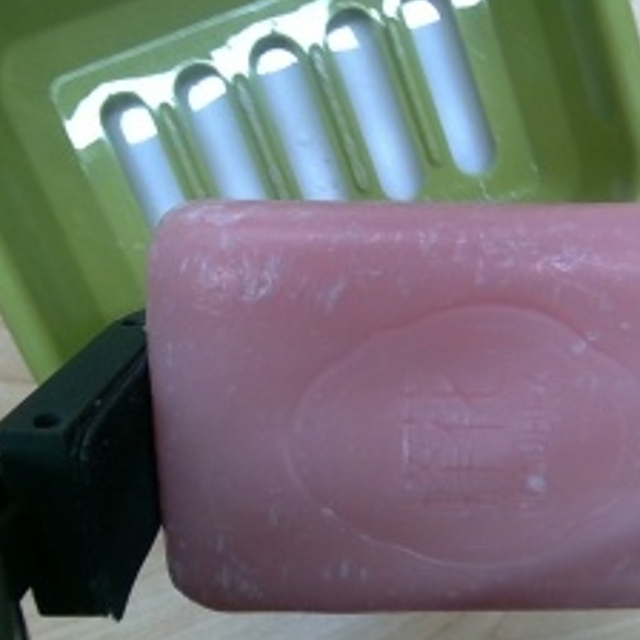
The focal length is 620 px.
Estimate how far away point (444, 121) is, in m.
0.142
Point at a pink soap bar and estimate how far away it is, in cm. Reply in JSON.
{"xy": [467, 381], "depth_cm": 6.9}
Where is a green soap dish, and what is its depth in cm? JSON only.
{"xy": [101, 101], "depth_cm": 13.4}
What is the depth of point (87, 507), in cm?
6.6
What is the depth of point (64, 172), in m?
0.135
